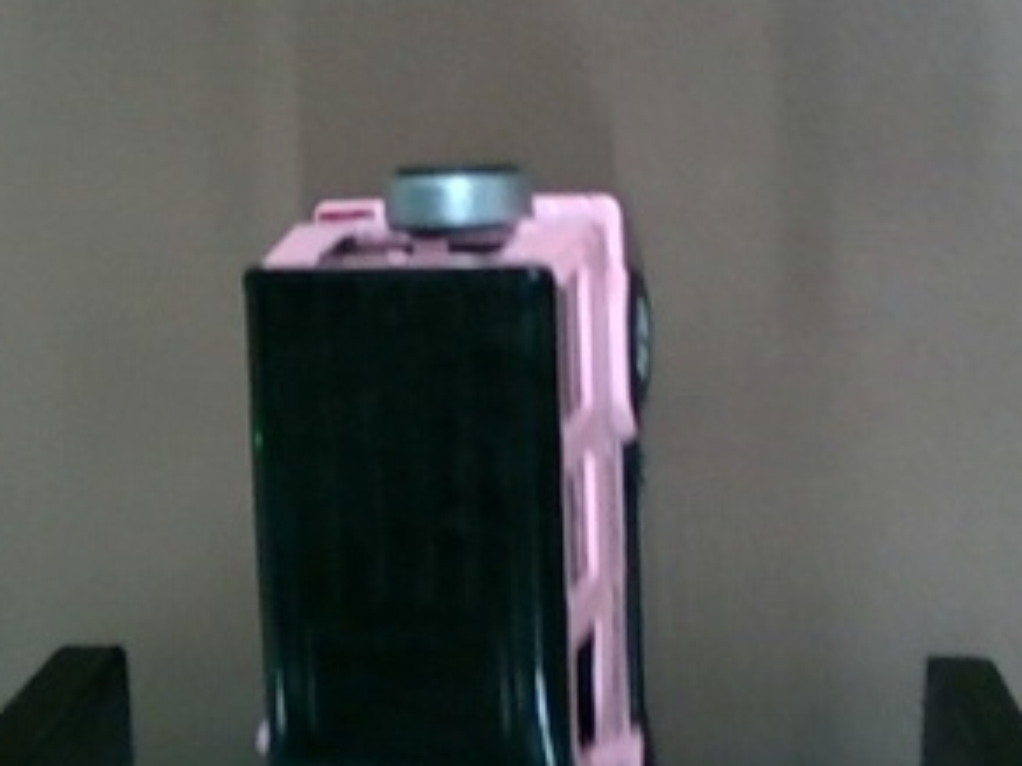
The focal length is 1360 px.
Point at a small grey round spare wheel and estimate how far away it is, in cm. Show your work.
Pixel: (449, 197)
Endpoints: (386, 204), (529, 198)
Apparent size = √((529 − 386)² + (204 − 198)²) = 143 px
True size ≈ 2.0 cm
Depth = focal length × true size / apparent size = 1360 × 2.0 / 143 = 19.0 cm
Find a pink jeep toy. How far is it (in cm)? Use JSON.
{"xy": [449, 592], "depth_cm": 16.7}
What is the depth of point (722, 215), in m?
0.222
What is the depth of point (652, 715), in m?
0.228
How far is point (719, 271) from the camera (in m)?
0.222
